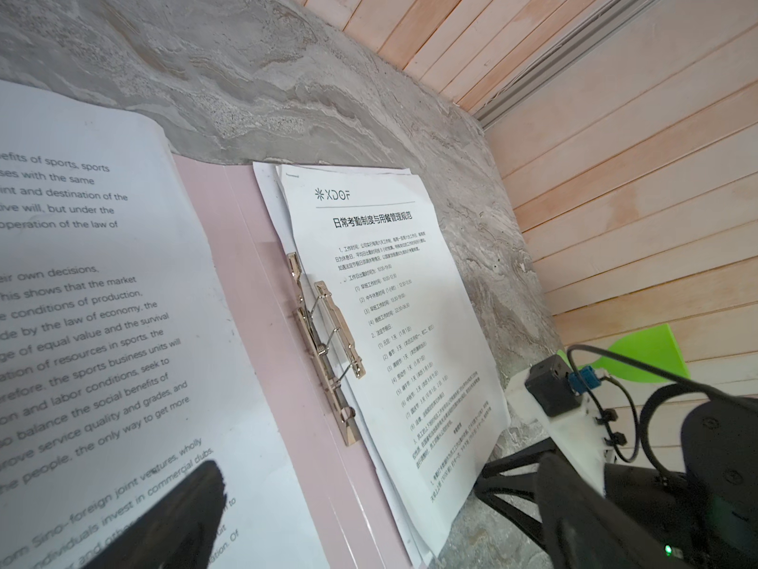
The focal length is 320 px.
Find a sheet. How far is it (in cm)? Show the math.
Location: (366, 234)
Edges: (342, 173), (468, 492)
Span in pixels = √((468 − 342)² + (492 − 173)²) = 343 px
Physical span ≈ 30.7 cm
Distance from the camera = focal length × physical span / span in pixels = 320 × 30.7 / 343 = 28.6 cm
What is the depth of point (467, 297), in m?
0.413
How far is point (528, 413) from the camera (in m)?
0.248
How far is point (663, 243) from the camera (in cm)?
58.1
